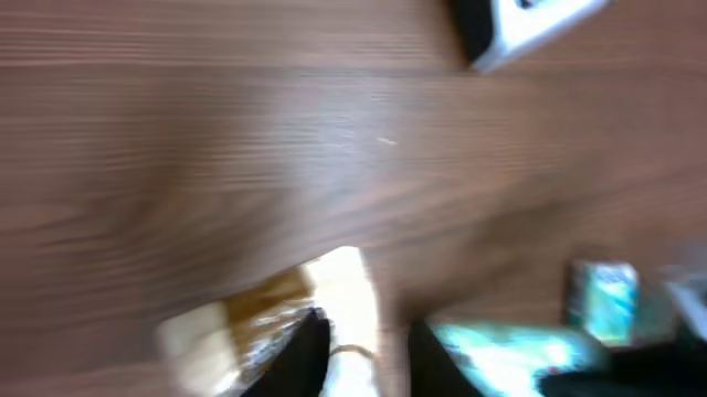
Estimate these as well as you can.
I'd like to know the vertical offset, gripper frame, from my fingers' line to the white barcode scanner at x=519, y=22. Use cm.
7.4cm up

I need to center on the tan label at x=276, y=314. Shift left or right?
left

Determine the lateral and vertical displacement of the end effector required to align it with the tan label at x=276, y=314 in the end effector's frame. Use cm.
5.7cm left, 11.9cm down

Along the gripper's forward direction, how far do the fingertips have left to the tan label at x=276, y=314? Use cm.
12.7cm

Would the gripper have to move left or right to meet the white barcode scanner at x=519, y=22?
right

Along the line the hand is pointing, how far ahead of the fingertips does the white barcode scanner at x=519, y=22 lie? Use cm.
18.7cm

